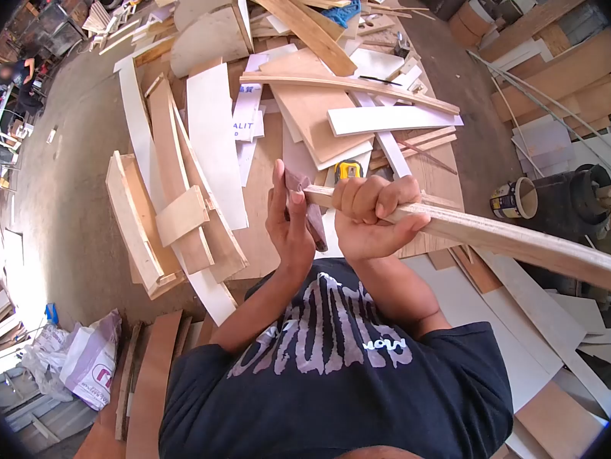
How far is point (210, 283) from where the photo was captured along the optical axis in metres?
0.625

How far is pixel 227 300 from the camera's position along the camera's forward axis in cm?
62.9

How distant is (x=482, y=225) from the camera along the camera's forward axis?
5.70 inches

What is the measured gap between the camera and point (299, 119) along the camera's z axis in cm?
63.3

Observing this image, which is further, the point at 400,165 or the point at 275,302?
the point at 400,165

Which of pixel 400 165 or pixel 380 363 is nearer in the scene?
pixel 380 363

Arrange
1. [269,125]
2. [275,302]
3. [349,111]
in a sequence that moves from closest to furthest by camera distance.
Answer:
[275,302], [349,111], [269,125]

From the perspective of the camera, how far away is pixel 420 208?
19.2 centimetres

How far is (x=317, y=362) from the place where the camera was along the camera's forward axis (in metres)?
0.253

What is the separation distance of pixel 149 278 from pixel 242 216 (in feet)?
1.193

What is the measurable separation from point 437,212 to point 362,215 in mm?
74

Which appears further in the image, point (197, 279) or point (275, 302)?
point (197, 279)

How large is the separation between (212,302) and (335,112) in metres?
0.653

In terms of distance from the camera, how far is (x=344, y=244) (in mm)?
262

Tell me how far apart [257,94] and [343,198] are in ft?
1.915

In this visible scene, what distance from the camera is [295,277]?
1.145 feet

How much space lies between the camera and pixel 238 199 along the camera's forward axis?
612 mm

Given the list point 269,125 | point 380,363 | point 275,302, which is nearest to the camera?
point 380,363

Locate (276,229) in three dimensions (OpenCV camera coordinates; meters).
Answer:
(-0.041, 0.000, 0.334)

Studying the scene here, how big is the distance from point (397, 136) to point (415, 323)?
0.613m

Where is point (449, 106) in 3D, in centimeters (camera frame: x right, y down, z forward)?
(56.2, -47.0, 69.1)

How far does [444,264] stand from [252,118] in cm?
139.4

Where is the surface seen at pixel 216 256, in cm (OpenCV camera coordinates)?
(-23.9, 7.3, 60.0)
